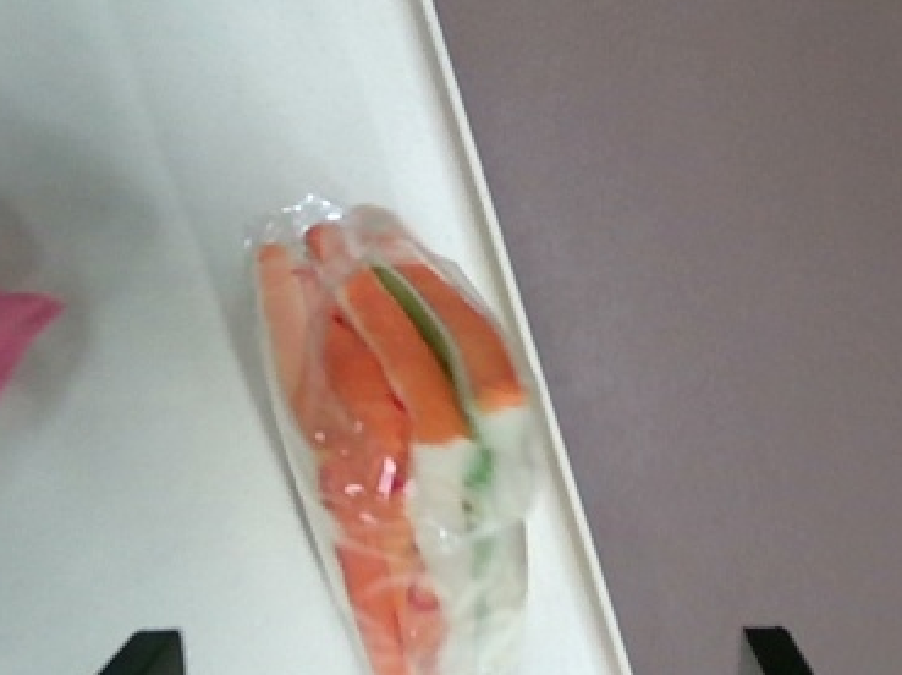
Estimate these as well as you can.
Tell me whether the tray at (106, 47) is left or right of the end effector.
left
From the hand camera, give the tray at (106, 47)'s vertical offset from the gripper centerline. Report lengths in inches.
up by 4.5 inches
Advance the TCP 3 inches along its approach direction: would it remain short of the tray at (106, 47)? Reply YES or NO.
YES
